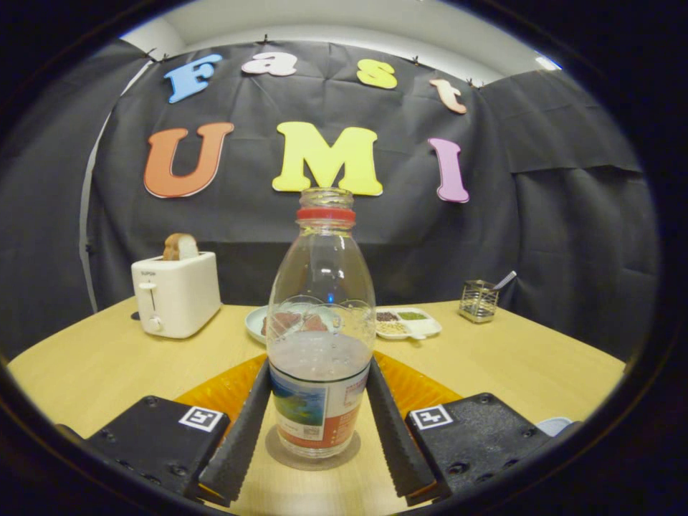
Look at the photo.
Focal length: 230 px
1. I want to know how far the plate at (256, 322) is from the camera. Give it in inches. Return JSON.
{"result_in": 16.5}
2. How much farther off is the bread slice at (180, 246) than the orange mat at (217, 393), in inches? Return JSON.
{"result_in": 11.5}
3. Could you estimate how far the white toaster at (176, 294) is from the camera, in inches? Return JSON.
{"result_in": 12.2}
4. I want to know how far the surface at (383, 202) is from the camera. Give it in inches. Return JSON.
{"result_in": 28.1}
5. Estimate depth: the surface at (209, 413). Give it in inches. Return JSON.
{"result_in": 2.2}
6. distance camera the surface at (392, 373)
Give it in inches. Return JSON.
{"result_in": 4.3}
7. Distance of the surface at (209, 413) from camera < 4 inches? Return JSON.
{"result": true}
